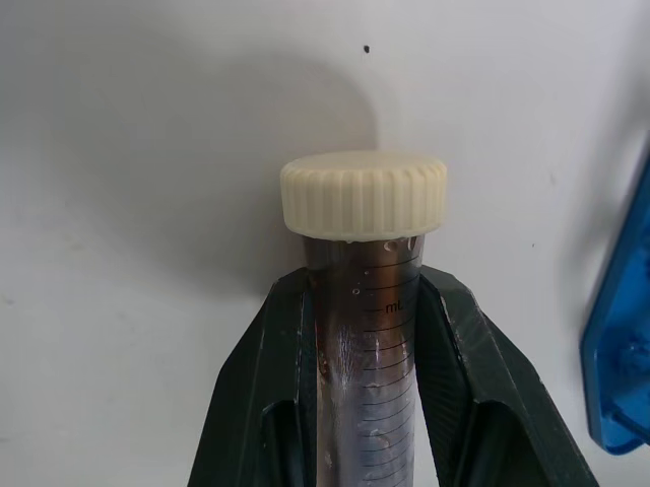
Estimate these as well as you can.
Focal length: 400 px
Compute the depth of the cream cap at <365, 196> in camera coordinates. In inches, please. Number only. 2.7
how much further is point <549, 288> than point <210, 112> from the cam
In inches, please. Number only. 2.2
between point <362, 131> and point <491, 414> which is further from camera point <362, 131>
